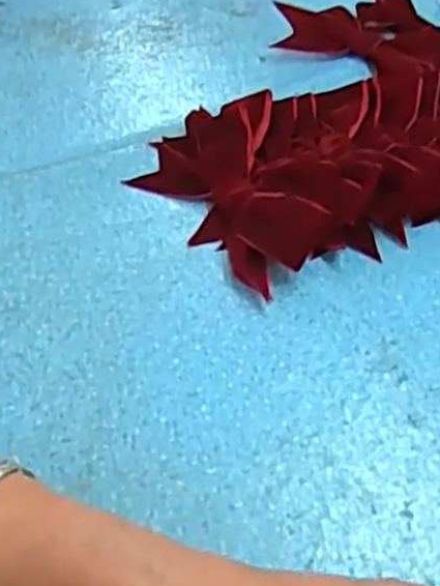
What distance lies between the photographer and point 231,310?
44.1cm

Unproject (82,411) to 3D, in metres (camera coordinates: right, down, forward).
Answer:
(-0.068, 0.057, 0.402)

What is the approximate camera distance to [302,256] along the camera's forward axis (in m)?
0.439

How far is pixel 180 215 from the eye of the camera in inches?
19.10

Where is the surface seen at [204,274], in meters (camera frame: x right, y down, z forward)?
(-0.009, -0.011, 0.457)

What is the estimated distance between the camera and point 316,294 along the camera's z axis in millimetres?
447

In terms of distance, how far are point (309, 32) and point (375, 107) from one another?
0.402 feet

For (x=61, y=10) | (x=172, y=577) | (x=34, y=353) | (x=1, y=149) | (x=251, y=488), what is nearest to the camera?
(x=172, y=577)

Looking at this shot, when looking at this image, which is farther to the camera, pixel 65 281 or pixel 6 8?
pixel 6 8

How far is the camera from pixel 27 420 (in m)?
0.400

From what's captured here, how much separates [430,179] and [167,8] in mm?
311

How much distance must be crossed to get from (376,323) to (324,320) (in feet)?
0.091

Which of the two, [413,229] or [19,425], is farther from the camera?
[413,229]

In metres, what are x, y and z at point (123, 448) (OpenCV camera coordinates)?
(-0.046, 0.072, 0.389)

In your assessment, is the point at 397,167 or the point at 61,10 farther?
the point at 61,10

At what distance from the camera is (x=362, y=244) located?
1.524ft

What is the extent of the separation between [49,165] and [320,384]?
235 mm

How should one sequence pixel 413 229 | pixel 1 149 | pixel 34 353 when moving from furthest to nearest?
1. pixel 1 149
2. pixel 413 229
3. pixel 34 353

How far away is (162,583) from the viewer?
10.10 inches

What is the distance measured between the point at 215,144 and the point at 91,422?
0.639 feet

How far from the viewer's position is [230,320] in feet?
1.434

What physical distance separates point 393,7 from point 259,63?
0.125 meters

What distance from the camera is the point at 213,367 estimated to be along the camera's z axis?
0.420m
